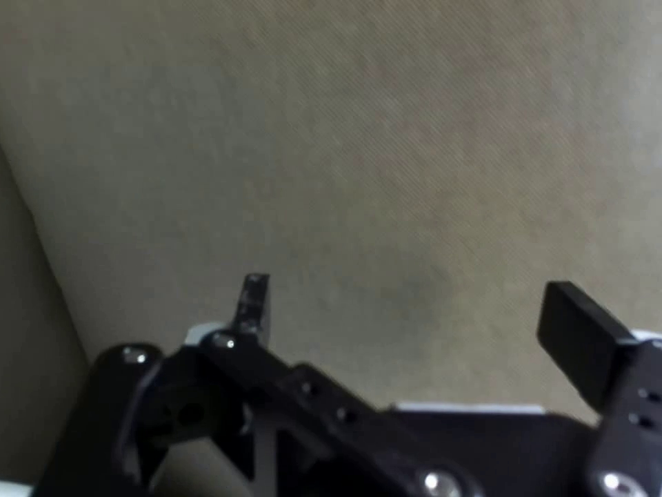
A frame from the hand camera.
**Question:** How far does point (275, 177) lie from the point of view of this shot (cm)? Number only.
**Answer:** 23.3

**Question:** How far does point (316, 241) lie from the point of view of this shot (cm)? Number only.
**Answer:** 24.0

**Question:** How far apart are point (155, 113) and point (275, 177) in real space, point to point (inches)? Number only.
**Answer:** 2.5

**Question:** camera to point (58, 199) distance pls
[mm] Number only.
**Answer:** 277

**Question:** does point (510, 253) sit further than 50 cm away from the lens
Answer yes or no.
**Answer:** no

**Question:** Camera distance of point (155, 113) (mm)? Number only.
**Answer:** 234

